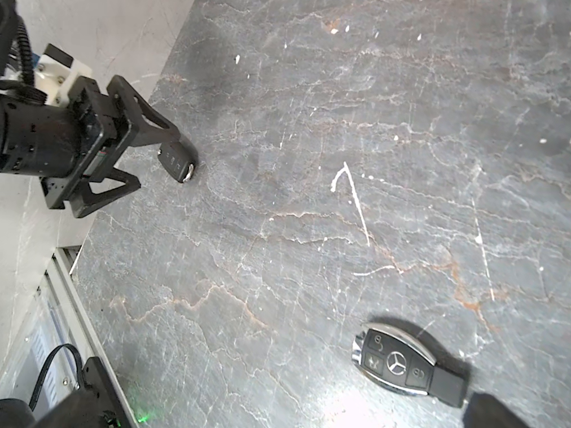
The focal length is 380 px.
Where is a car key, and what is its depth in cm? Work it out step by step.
Pixel: (390, 357)
Endpoints: (397, 391), (424, 345)
Apparent size = √((424 − 397)² + (391 − 345)²) = 53 px
True size ≈ 3.2 cm
Distance from the camera = focal length × true size / apparent size = 380 × 3.2 / 53 = 22.9 cm
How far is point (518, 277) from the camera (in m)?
0.228
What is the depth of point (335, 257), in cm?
30.7
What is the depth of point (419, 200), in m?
0.276
